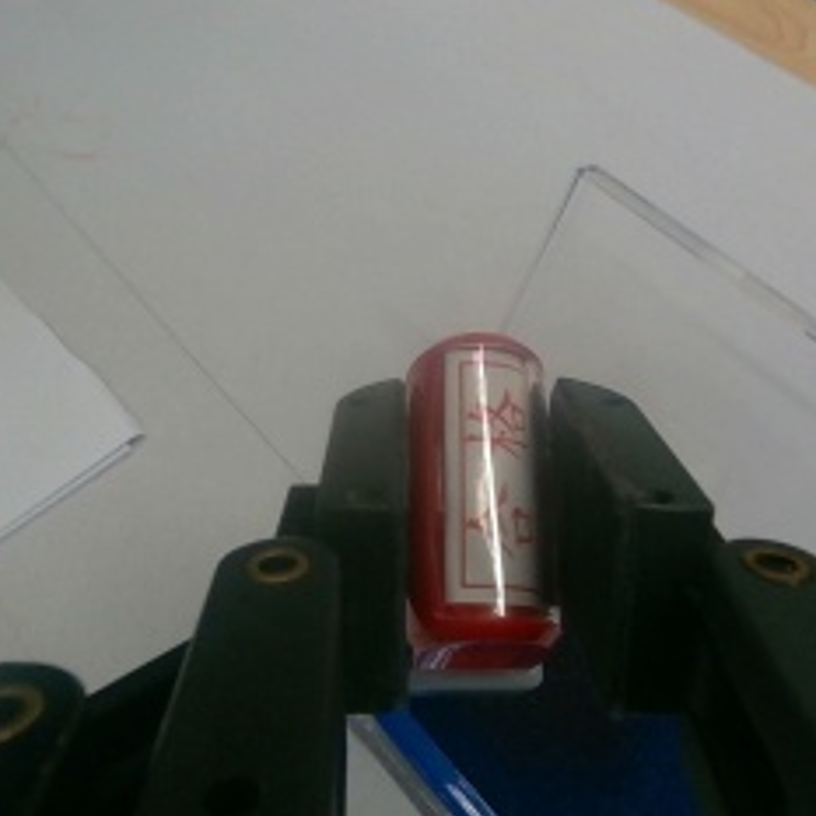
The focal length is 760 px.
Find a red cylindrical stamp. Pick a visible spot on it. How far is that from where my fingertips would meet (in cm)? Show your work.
Where the fingertips would meet: at (472, 446), depth ≈ 11.2 cm
Red cylindrical stamp: at (481, 611), depth ≈ 8.5 cm
Forward = object depth - fingertip depth = 8.5 - 11.2 = -2.7 cm
Right of the fingertips ≈ -0.1 cm
Down from the fingertips ≈ 1.7 cm
Straight-line distance = √(forward² + right² + down²) = √((-2.7)² + (-0.1)² + 1.7²) = 3.2 cm
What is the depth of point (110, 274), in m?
0.286
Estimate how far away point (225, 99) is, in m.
0.339
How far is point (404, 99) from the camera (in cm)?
34.1
